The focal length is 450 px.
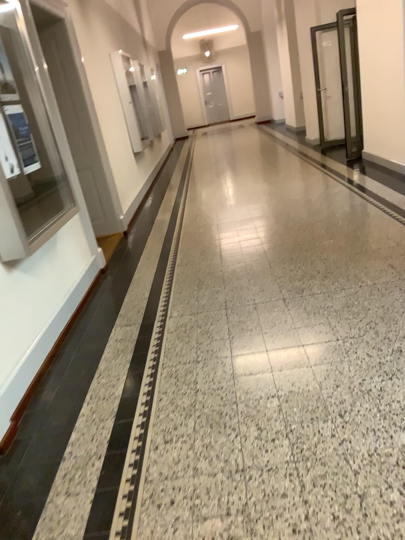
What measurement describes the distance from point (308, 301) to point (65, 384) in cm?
160

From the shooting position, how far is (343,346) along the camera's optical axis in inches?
96.1

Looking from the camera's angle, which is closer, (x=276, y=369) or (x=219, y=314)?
(x=276, y=369)

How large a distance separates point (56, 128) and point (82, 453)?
238 cm

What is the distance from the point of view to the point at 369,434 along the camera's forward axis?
1.83 meters

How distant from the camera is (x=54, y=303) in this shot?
307 centimetres

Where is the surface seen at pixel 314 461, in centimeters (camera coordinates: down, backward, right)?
(75, -175, 43)

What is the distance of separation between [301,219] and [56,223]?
8.56 ft

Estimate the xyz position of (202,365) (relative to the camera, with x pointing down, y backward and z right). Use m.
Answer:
(0.54, -2.52, 0.00)

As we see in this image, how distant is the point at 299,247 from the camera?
3939mm

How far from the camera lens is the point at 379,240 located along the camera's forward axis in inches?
148

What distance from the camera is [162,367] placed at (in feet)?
8.46

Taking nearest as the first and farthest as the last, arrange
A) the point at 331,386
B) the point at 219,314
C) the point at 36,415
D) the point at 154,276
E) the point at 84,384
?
1. the point at 331,386
2. the point at 36,415
3. the point at 84,384
4. the point at 219,314
5. the point at 154,276

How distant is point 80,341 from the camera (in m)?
3.05

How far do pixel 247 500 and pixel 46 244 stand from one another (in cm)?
206

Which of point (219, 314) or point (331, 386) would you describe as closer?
point (331, 386)

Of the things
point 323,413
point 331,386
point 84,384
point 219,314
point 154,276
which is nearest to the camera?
point 323,413

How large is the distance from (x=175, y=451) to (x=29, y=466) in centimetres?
67

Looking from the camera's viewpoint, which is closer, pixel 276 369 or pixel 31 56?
pixel 276 369

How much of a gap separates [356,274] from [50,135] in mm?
2437

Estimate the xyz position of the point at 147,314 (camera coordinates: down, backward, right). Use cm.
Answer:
(33, -326, -40)

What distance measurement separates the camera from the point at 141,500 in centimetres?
174

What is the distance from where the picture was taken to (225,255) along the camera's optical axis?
406 centimetres
